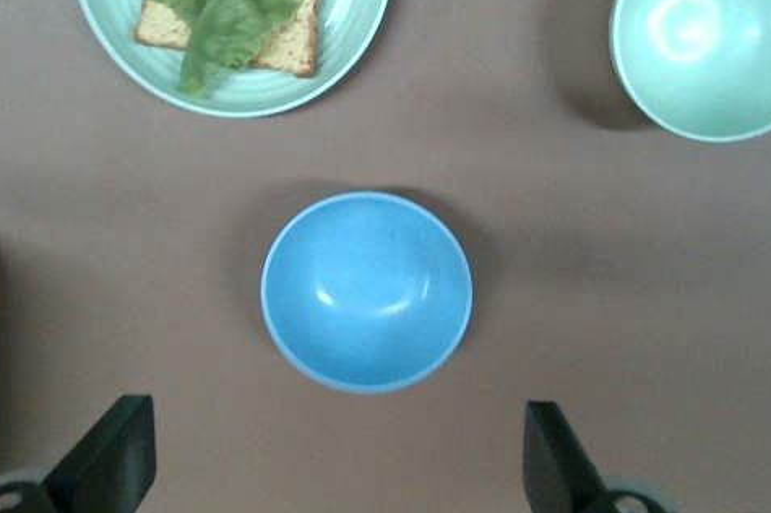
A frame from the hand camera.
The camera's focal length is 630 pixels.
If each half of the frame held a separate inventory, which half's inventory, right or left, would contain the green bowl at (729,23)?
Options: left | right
right

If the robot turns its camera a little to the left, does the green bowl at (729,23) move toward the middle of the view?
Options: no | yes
no

